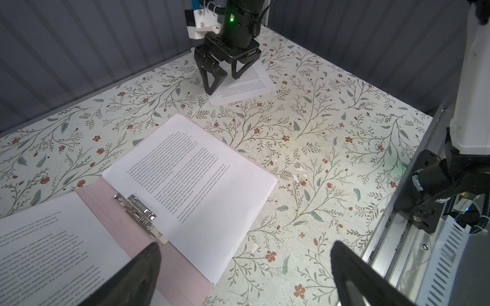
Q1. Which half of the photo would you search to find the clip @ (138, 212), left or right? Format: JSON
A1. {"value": "left"}

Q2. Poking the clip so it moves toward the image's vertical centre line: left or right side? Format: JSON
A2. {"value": "left"}

